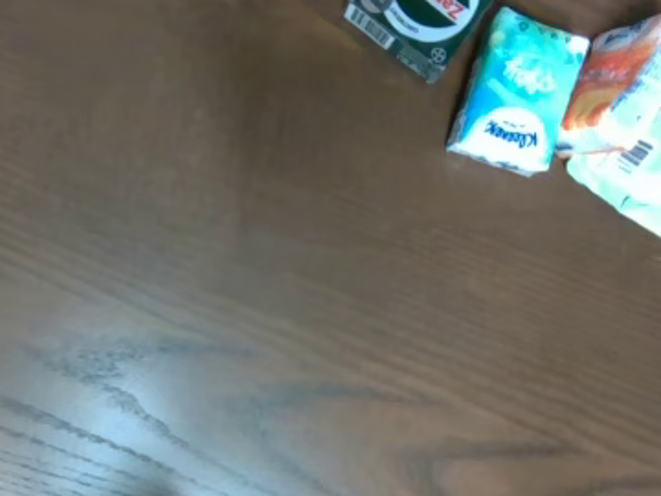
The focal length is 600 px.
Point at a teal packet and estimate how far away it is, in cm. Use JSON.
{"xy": [531, 57], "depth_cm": 31.3}
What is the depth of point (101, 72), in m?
0.324
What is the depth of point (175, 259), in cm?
33.9
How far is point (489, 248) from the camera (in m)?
0.357
